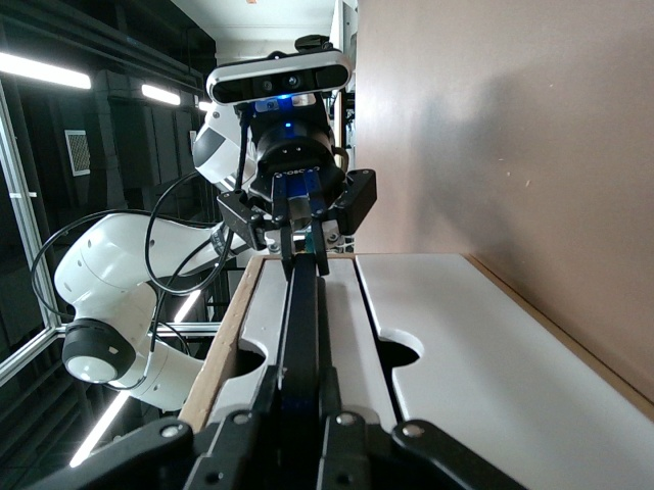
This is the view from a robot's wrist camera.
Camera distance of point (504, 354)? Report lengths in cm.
approx. 19.7 centimetres
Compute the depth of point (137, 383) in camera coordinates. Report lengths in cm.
approx. 62.3 centimetres
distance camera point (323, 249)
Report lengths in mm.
approx. 252 millimetres
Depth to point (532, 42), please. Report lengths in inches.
approx. 10.4 inches
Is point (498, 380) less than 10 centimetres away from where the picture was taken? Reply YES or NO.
NO
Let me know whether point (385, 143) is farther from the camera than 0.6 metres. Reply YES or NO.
YES
